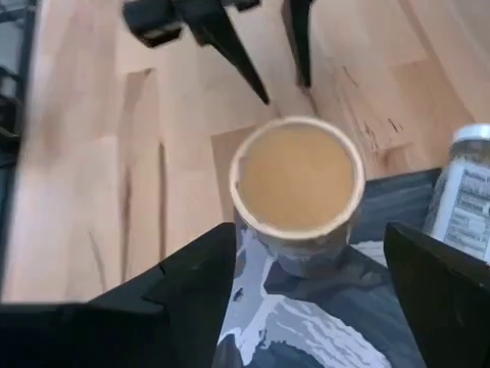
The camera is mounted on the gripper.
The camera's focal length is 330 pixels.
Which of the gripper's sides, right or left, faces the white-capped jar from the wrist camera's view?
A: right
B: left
A
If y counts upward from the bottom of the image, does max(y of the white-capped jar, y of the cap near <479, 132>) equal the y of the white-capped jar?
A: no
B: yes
A
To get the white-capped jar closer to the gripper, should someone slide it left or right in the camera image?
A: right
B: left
B
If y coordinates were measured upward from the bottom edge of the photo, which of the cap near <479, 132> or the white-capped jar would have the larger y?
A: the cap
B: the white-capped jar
A
